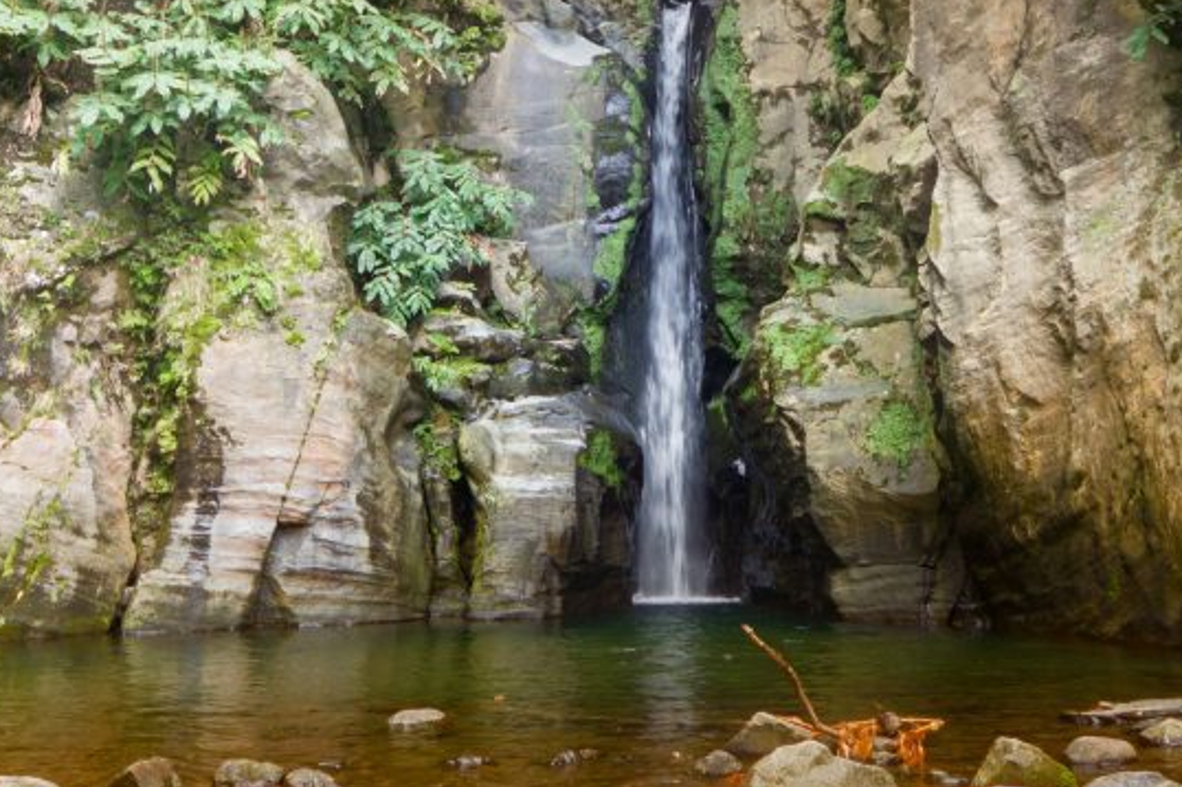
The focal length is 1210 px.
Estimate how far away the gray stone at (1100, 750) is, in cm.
523.0
